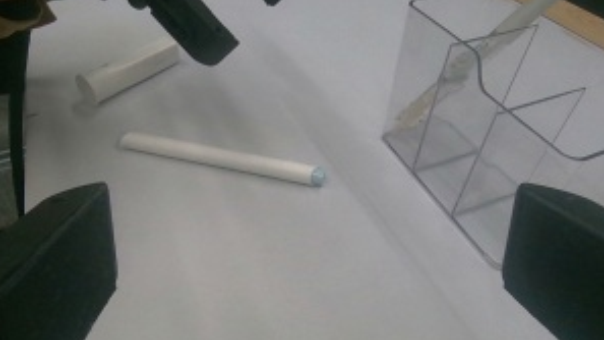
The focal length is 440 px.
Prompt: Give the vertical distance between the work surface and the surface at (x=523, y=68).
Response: 72 mm

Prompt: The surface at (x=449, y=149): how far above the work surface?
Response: 42 mm

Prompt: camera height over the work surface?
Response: 213 mm

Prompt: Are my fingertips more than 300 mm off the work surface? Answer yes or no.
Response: no

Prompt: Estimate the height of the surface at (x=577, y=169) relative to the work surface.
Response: 84 mm

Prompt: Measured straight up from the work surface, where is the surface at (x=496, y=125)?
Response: 77 mm

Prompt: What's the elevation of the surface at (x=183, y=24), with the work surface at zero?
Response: 113 mm

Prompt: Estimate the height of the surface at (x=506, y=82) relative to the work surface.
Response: 61 mm

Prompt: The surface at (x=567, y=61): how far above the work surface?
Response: 88 mm

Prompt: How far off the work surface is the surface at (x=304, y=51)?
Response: 0 mm

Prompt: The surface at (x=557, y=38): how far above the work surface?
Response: 96 mm

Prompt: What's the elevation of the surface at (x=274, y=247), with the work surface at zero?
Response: 0 mm

